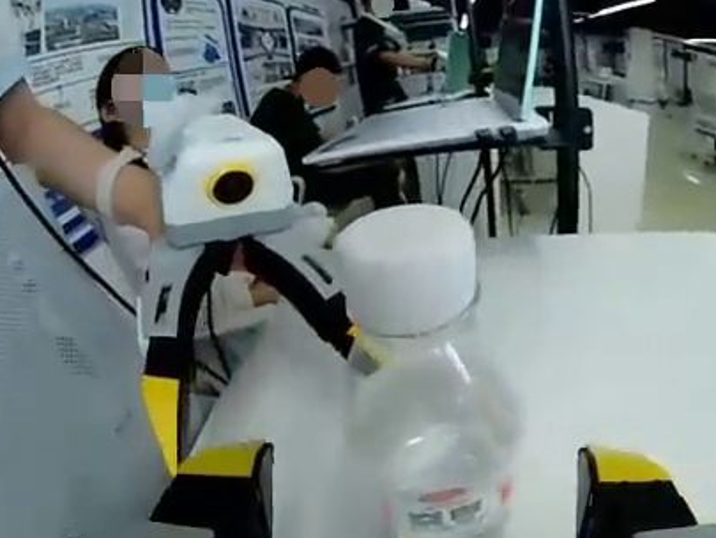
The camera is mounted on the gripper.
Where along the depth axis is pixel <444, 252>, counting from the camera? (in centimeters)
7 centimeters

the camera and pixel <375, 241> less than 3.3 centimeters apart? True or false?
false

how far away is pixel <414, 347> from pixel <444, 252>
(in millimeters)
23 millimeters

